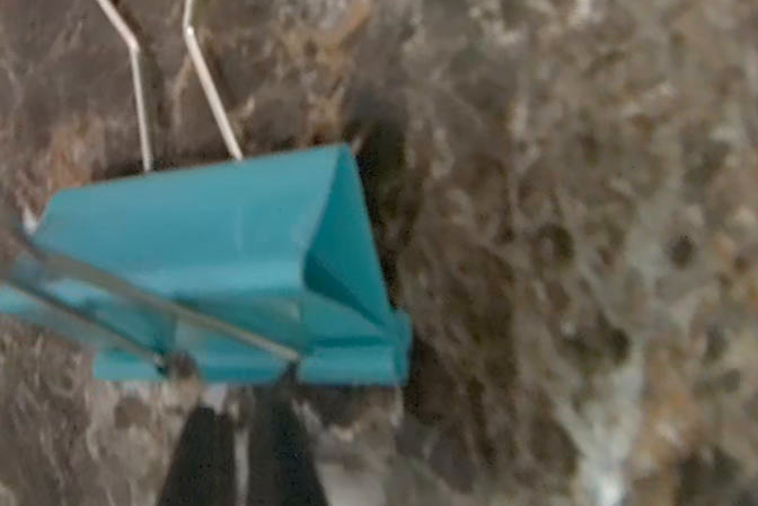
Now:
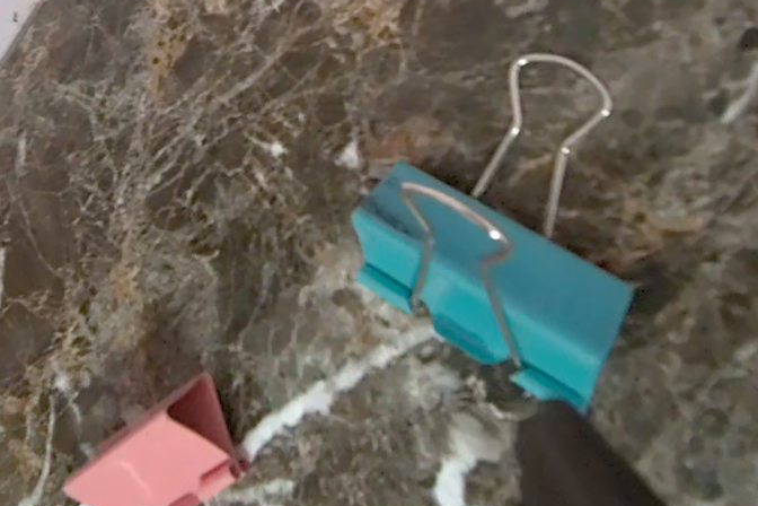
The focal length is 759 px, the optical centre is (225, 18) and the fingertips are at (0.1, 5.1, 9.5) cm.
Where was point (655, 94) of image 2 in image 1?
out of view
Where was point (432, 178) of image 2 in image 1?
[100, 186]
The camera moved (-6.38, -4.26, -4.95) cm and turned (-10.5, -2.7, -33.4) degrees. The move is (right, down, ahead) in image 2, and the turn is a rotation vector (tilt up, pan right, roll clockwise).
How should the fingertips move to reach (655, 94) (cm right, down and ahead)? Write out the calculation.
Same point in image 1: out of view, so can't triangulate
Estimated depth: about 14.6 cm
Right of the camera = (x - centre x) * depth / focal length = (655 - 225) * 14.6 / 759 = 8.3 cm
Down from the camera = (y - centre y) * depth / focal length = (94 - 18) * 14.6 / 759 = 1.5 cm
Offset = (right, down, depth) - fingertips = (8.3, 1.5, 14.6) - (0.1, 5.1, 9.5) = (8.2, -3.6, 5.1) cm
Is that point where the fingertips would close? no
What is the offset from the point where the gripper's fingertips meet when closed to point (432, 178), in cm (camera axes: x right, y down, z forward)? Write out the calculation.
Same point in image 1: (100, 186)
Lens distortion: small
With the camera's turn undone = (100, 186) rotated by (10.5, 2.7, 33.4) degrees = (105, -33)
Shift in x = 105 - 432 = -327 px
Pixels from centre = 105 - 225 = -120 px
Depth = (focal length * move right - pixels from centre * move ahead) / shift = (759 * (-6.38) - (-120) * (-4.95)) / (-327) = (-4842.42 - 594) / (-327) = -5436.42 / (-327) = 16.6 cm
Right of the camera: about 4.5 cm
Down from the camera: about 3.3 cm
Offset = (right, down, depth) - fingertips = (4.5, 3.3, 16.6) - (0.1, 5.1, 9.5) = (4.4, -1.8, 7.1) cm
Is that point where the fingertips would close? no
